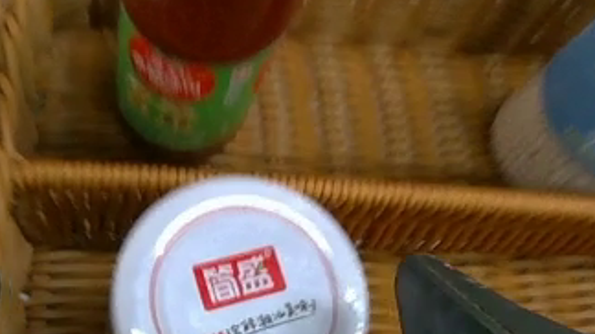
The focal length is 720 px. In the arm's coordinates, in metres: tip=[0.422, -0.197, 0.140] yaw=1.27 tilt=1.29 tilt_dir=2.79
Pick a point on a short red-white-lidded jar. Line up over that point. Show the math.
Short red-white-lidded jar: at (239, 290)
Spot straight below the gripper: (181, 295)
Offset right in the image ≈ 0.014 m
Offset up in the image ≈ 0.001 m
Image right, in the arm's axes = (cos(yaw), sin(yaw)) = (cos(1.27), sin(1.27)) = (0.296, 0.955)
Image up, in the arm's axes = (-sin(yaw), cos(yaw)) = (-0.955, 0.296)
Move = offset right × image right + offset up × image up = 0.014 × (0.296, 0.955) + 0.001 × (-0.955, 0.296) = (0.003, 0.014) m
Goal = tip + move = (0.422, -0.197) + (0.003, 0.014) = (0.425, -0.183) m
Distance to move = √(0.003² + 0.014²) = 0.014 m
Lined up before moving (within 0.02 m)? 0.014 < 0.02, so yes
